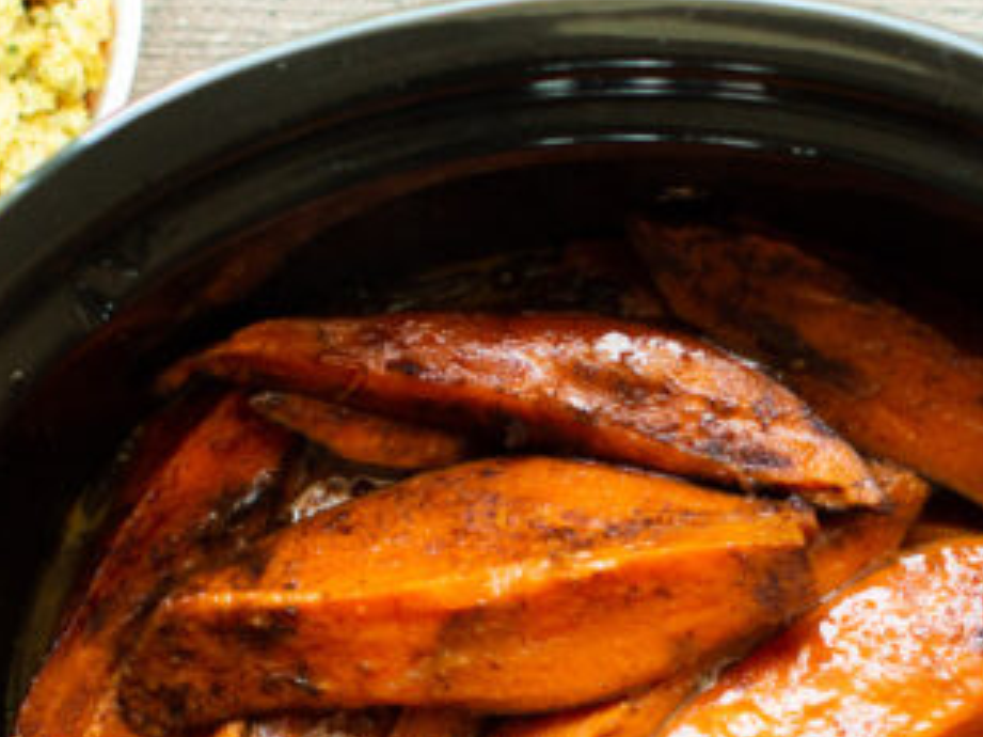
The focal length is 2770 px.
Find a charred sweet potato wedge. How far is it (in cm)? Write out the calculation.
Location: (558, 389)
Endpoints: (180, 363), (866, 466)
Size in pixels = sqrt((866 - 180)**2 + (466 - 363)**2) = 694 px
True size ~ 13.0 cm
Distance from the camera = focal length * true size / size in pixels = 2770 * 13.0 / 694 = 51.9 cm
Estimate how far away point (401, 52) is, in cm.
47.7
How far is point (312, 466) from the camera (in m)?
0.544
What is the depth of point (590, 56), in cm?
48.2
